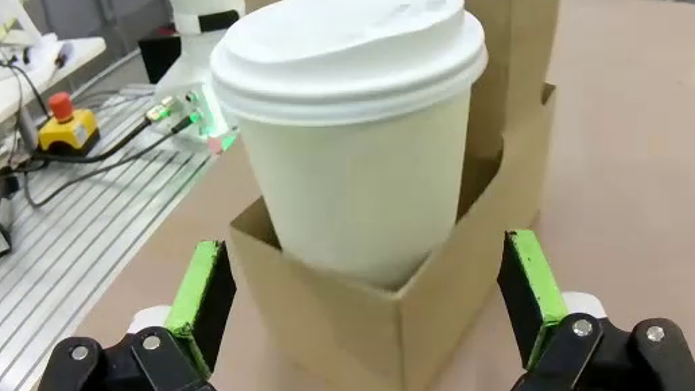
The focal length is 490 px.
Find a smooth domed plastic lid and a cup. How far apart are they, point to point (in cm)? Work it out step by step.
Smooth domed plastic lid: pixel (338, 57), depth: about 12.0 cm
Cup: pixel (344, 84), depth: about 12.0 cm
Difference in the image plane: about 0.7 cm
Depth difference = 12.0 - 12.0 = 0.0 cm
Straight-line distance = sqrt(difference in the image plane^2 + depth difference^2) = sqrt(0.7^2 + 0.0^2) = 0.7 cm
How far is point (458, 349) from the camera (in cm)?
22.7
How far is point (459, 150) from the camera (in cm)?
16.0
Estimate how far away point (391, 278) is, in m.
0.169
